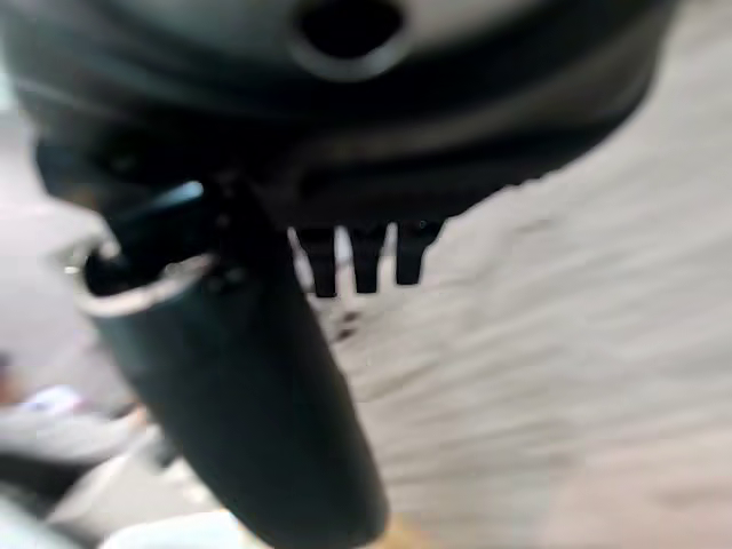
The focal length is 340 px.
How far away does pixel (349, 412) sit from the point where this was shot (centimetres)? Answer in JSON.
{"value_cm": 7.3}
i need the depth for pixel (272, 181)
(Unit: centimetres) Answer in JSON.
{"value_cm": 5.1}
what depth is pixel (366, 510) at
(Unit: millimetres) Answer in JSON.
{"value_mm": 80}
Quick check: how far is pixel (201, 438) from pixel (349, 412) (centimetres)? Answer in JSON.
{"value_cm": 2.8}
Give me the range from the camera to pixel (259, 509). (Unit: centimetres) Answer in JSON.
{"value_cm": 7.1}
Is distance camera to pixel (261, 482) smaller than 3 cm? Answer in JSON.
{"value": false}
